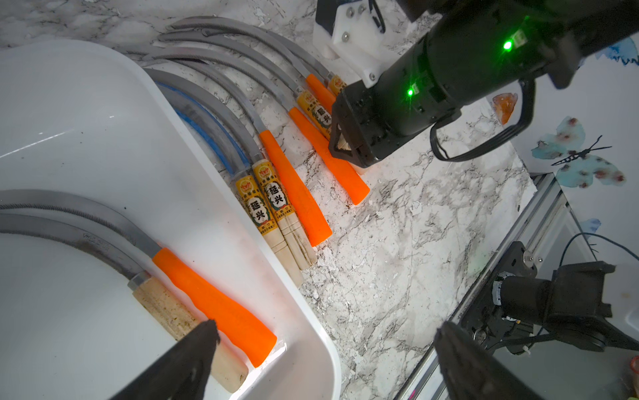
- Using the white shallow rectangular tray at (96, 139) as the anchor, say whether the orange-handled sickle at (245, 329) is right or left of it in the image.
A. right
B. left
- A
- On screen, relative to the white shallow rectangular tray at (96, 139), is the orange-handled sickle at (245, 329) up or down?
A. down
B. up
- A
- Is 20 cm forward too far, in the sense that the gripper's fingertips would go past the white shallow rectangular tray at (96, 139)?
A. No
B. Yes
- B
